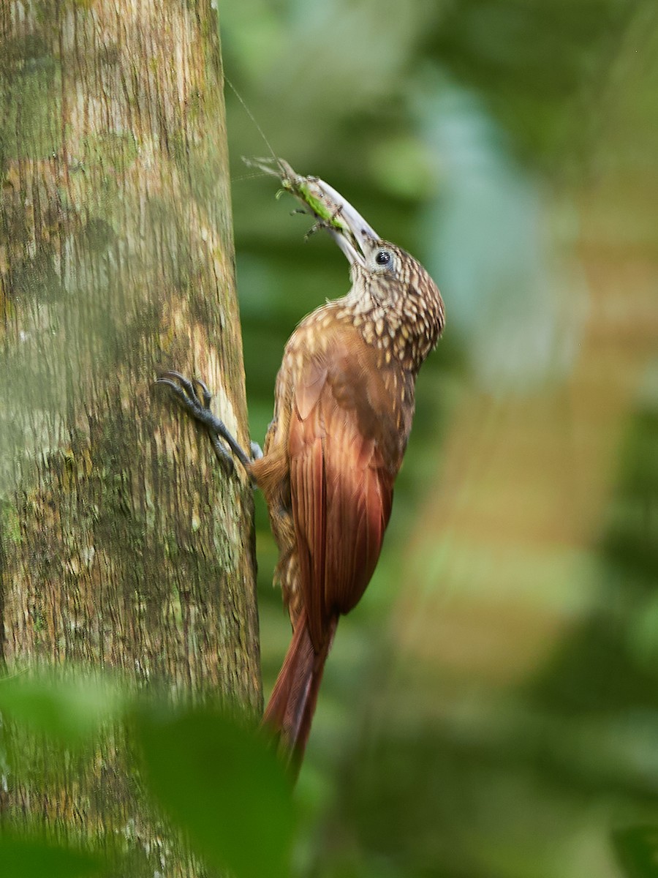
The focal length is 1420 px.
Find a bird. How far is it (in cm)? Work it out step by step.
Position in the image: (334, 446)
Edge pixels: (286, 758), (369, 227)
Size in pixels = √((369 − 286)² + (758 − 227)²) = 537 px
Actual size ≈ 19.5 cm
Depth = focal length × actual size / size in pixels = 1420 × 19.5 / 537 = 51.6 cm
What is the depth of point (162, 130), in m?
0.42
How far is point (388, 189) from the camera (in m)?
0.58
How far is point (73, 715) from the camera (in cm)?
23.0
